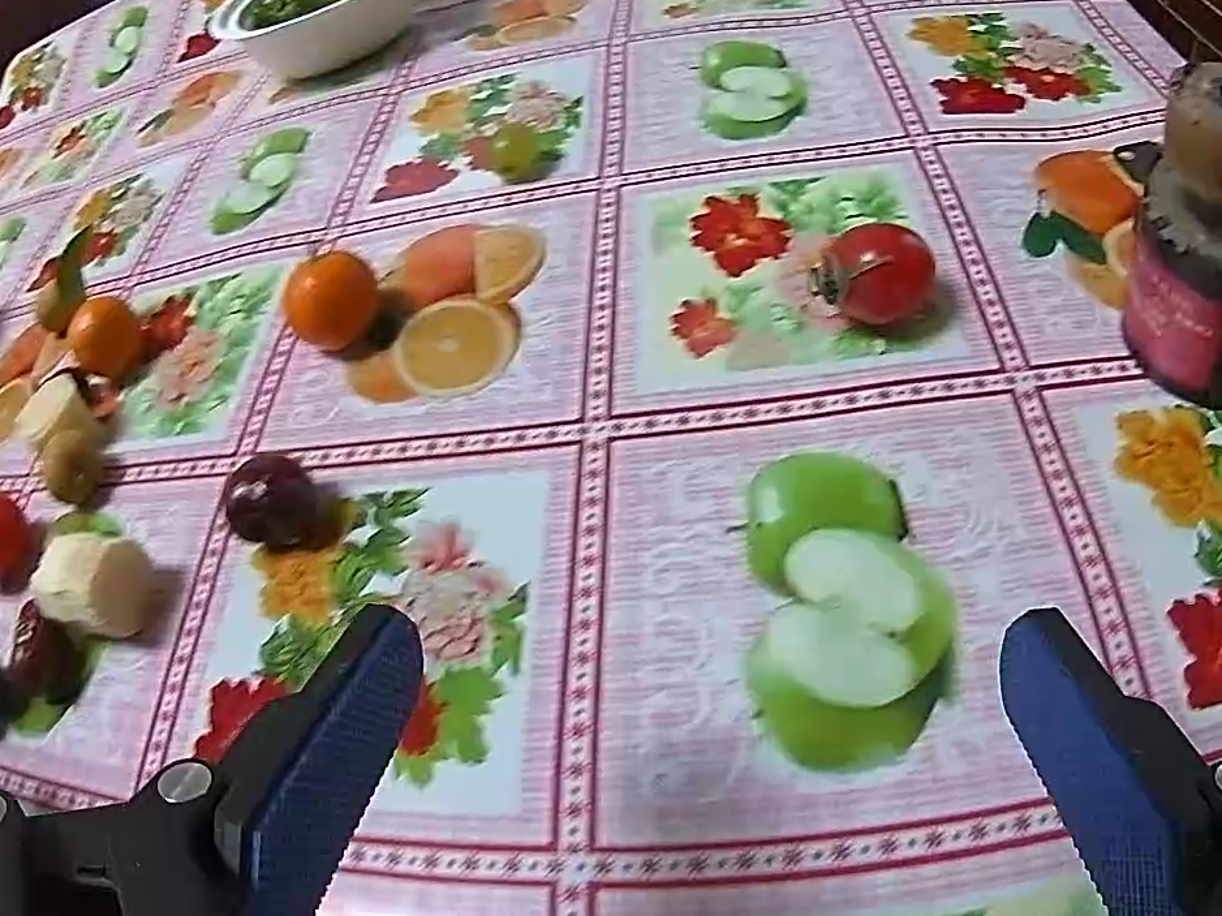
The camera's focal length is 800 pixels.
Q: If a scanner moves across this frame right to left, which of the orange near (457, 347) or the small red tomato near (877, 270) gets scanned earlier?
A: The small red tomato
Q: Looking at a transparency of this image from its reverse side, is the small red tomato near (877, 270) to the right or left?
A: Left
Q: After releasing the orange near (457, 347), which way in the camera image should the wrist move to get to the green apple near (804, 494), left or right?
A: Right
Q: Going by the picture, should the green apple be shifted right or left to make it less off-centre?
A: Left
